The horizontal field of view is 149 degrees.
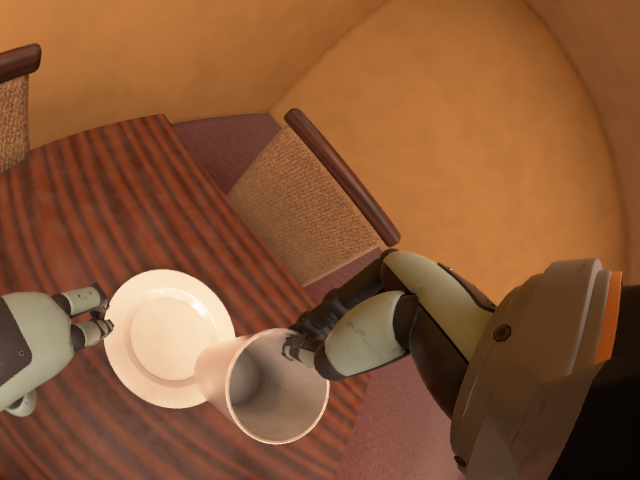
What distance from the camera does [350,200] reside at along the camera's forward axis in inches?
27.07

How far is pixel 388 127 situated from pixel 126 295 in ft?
8.389

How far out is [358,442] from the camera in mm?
1325

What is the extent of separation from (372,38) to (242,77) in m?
1.386

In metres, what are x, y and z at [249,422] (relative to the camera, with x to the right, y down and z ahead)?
(-0.044, 0.115, 0.121)

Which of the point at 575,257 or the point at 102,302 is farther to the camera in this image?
the point at 575,257

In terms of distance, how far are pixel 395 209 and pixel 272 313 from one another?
2.389 m

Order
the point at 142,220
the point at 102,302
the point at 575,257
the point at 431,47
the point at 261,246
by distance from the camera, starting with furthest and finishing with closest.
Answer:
the point at 575,257 > the point at 431,47 > the point at 261,246 > the point at 142,220 > the point at 102,302

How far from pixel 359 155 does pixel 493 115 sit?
1.529m

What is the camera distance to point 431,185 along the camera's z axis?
2402 mm

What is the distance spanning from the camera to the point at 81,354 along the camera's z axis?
231 mm

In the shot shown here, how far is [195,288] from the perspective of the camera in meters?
0.440

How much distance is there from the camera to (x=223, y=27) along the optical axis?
1008 millimetres

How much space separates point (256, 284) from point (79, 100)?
1.324 m

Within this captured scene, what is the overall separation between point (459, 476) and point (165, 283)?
4.099 metres

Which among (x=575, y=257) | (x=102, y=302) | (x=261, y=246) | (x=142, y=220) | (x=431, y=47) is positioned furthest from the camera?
(x=575, y=257)

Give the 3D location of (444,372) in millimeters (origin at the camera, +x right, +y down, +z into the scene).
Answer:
(31, 33, 49)

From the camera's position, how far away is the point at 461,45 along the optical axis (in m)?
1.582

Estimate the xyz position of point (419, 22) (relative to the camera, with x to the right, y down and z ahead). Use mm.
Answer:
(984, -2152, 1616)

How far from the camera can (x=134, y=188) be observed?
43.6 centimetres

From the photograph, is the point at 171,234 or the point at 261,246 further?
the point at 261,246

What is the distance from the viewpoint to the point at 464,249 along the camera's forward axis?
2559 millimetres
